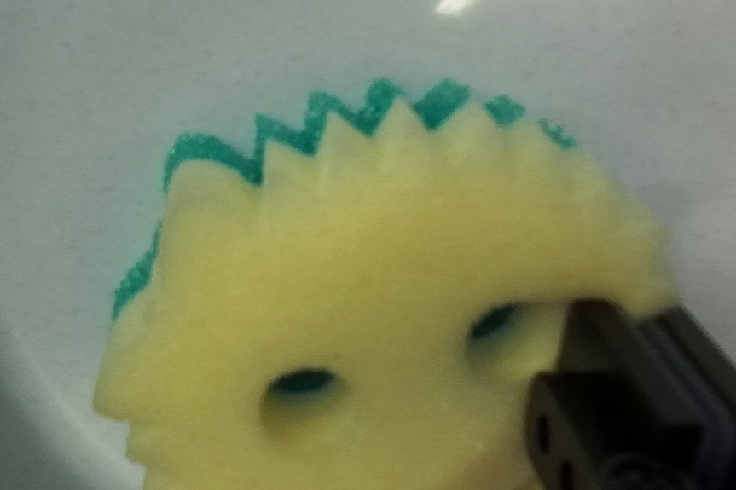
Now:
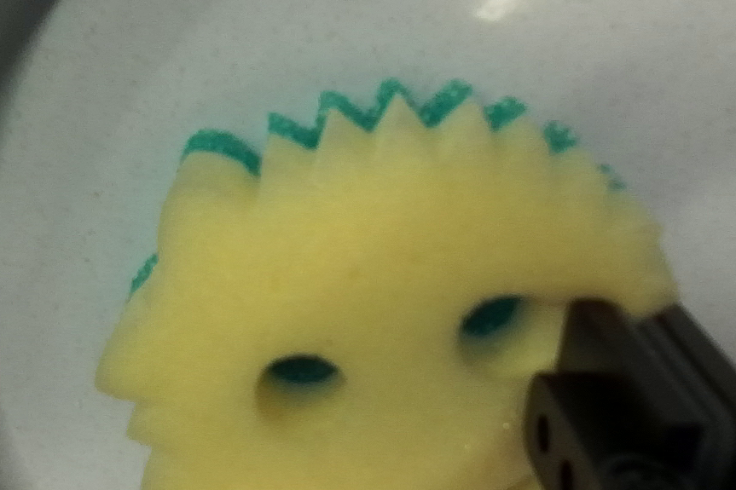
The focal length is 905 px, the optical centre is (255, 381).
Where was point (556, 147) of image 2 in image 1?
moved
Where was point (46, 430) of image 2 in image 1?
[21, 264]
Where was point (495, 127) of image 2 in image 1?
moved
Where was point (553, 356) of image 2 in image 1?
moved
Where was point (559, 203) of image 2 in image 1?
moved
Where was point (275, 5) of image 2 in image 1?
out of view
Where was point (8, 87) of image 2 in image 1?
out of view
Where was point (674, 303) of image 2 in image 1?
on the gripper
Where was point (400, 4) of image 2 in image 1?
out of view
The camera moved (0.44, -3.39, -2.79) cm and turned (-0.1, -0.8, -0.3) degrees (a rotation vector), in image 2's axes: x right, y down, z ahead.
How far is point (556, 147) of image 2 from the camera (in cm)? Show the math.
Same point in image 1: it moved, so can't triangulate
Estimated depth ≈ 14.0 cm
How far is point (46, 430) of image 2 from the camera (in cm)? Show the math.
Same point in image 1: (21, 264)
Lens distortion: small
With the camera's turn undone = (21, 264) rotated by (0.1, 0.8, 0.3) degrees = (35, 262)
Shift in y = 262 − 430 = -168 px
Pixels from centre = 262 − 381 = -119 px
Depth = (focal length × move down − pixels from centre × move ahead) ÷ shift = (905 × (-3.39) − (-119) × (-2.79)) ÷ (-168) = (-3067.95 − 332.01) ÷ (-168) = -3399.96 ÷ (-168) = 20.2 cm
